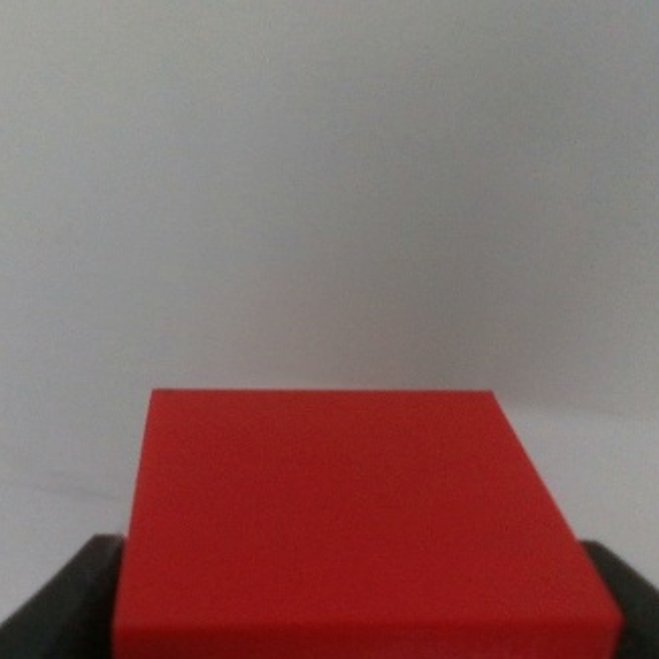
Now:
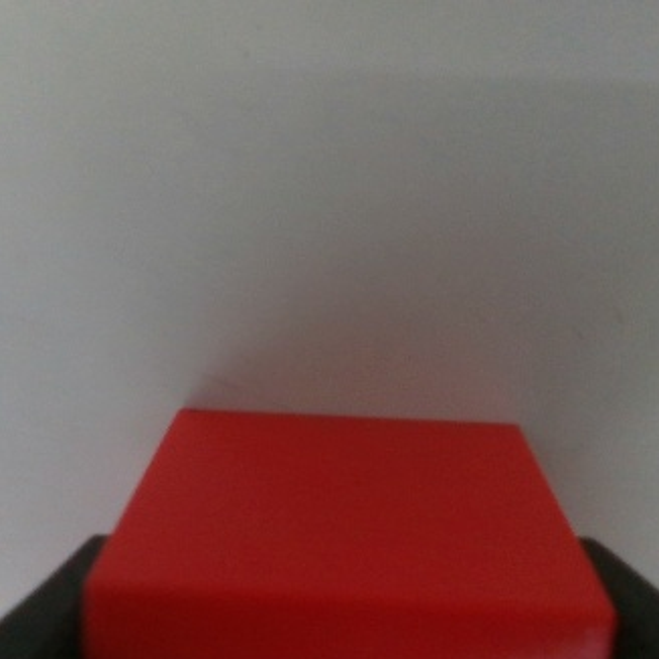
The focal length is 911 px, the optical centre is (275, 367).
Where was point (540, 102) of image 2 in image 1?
[145, 265]
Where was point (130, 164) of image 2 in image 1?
out of view
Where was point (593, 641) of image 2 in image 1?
on the gripper
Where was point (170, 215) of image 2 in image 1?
out of view
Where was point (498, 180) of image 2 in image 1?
[119, 313]
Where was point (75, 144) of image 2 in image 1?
out of view
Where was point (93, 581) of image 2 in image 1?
on the gripper
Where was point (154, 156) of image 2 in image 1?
out of view
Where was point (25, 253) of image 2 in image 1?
out of view
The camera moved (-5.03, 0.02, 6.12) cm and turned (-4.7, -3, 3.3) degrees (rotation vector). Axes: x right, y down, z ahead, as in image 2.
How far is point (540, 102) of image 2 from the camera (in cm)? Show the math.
Match in image 1: (145, 265)
Lens distortion: small
Corrected for the turn = (145, 265) rotated by (4.7, 3, -3.3) degrees = (184, 196)
Disparity in x = 184 - 540 = -356 px
Pixels from centre = 184 - 275 = -91 px
Depth = (focal length * move right - pixels from centre * move ahead) / disparity = (911 * (-5.03) - (-91) * 6.12) / (-356) = (-4582.33 - (-556.92)) / (-356) = -4025.41 / (-356) = 11.3 cm
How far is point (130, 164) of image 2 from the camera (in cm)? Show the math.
Match in image 1: out of view, so can't triangulate
Depth by eye ≈ 11.9 cm
